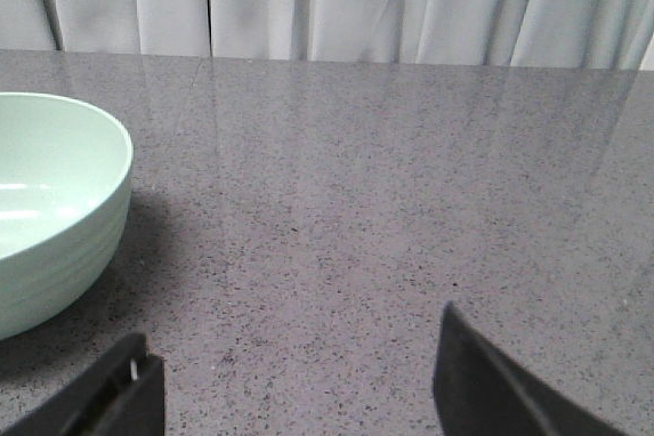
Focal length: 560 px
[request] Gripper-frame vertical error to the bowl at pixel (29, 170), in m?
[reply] down: 0.046 metres
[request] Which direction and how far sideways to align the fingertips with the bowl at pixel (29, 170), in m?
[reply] left: 0.197 metres
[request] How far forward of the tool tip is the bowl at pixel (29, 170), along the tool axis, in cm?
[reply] 30.8 centimetres
